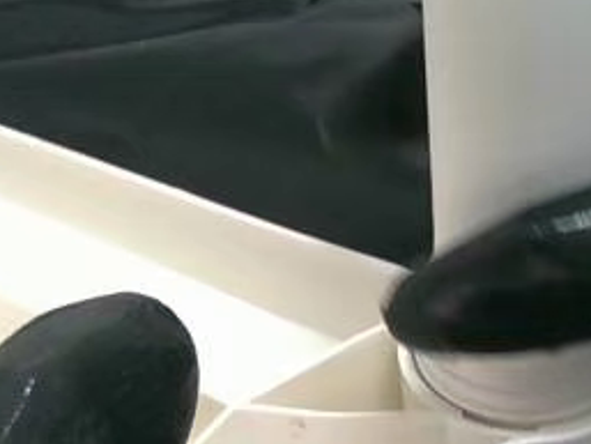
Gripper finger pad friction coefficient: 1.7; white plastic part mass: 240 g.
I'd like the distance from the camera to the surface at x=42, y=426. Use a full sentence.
The range from the camera to the surface at x=42, y=426 is 7.3 centimetres.
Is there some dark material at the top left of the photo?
Yes
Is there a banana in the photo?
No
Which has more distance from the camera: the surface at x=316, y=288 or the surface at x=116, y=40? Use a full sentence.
Between the surface at x=116, y=40 and the surface at x=316, y=288, the more distant from the lens is the surface at x=116, y=40.
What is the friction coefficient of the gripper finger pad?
1.7
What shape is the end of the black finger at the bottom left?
Rounded
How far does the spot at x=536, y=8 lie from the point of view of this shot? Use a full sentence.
By my estimate, the spot at x=536, y=8 is 14.3 centimetres from the camera.
